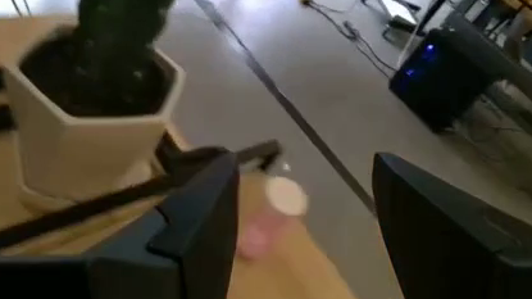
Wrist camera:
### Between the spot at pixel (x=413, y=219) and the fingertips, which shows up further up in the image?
the fingertips

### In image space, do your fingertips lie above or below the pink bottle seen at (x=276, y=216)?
above

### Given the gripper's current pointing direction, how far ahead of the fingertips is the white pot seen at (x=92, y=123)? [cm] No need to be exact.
18 cm

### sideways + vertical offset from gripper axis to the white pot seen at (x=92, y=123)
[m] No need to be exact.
left: 0.14 m and down: 0.07 m

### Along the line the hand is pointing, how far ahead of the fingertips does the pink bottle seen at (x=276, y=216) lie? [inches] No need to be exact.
4 in

